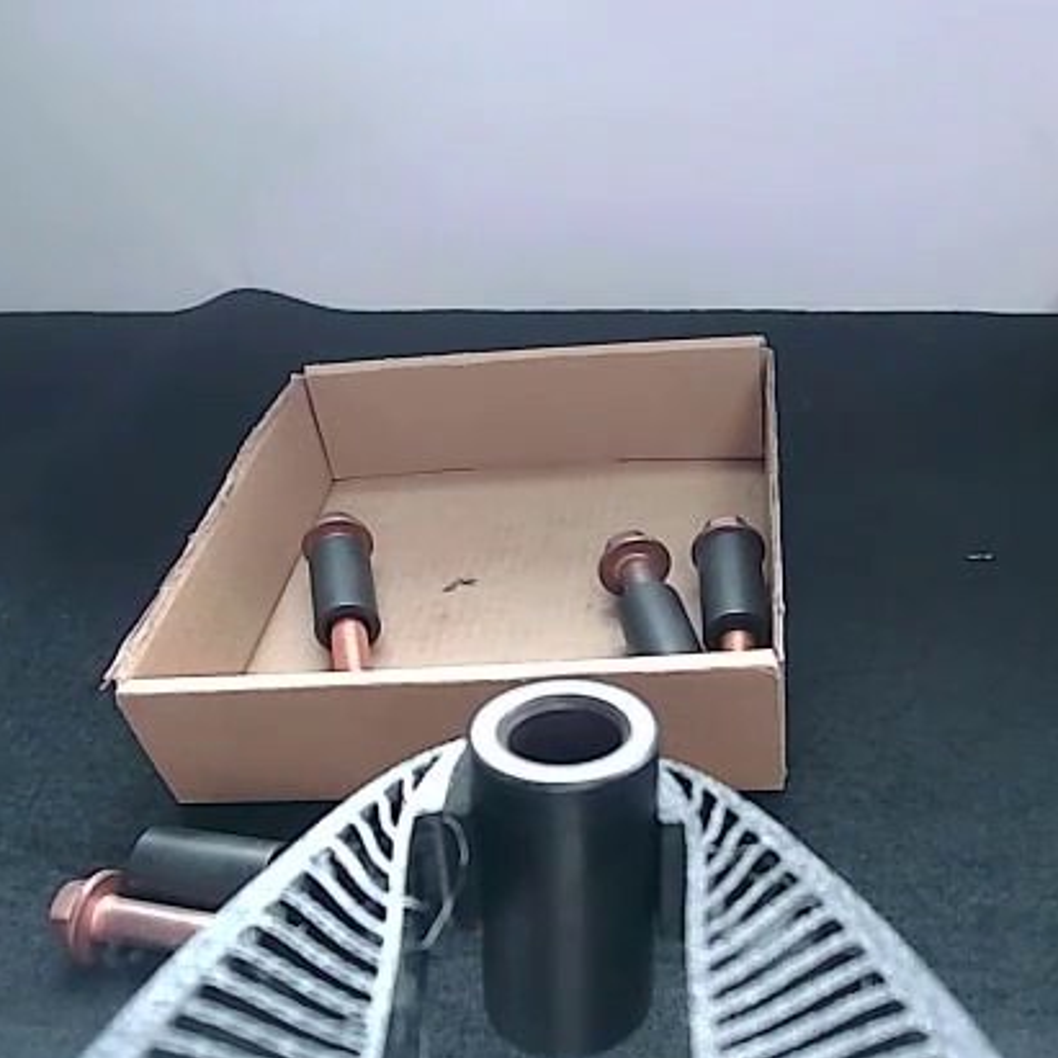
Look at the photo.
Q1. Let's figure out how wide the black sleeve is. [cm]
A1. 2

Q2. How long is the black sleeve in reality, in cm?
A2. 4

